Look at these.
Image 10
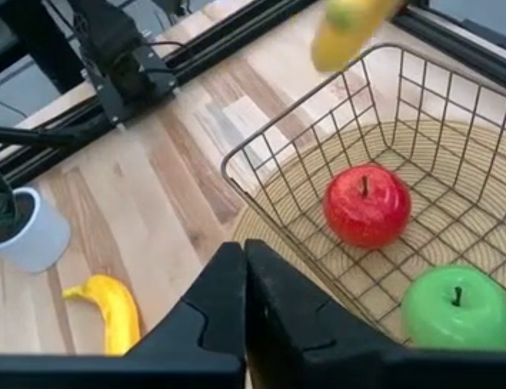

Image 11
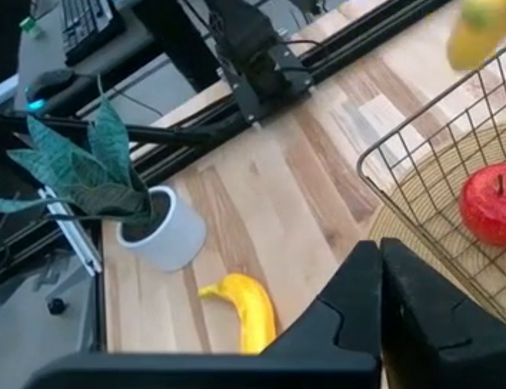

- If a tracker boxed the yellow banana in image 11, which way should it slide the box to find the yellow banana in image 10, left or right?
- left
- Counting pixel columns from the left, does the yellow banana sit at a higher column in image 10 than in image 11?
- no
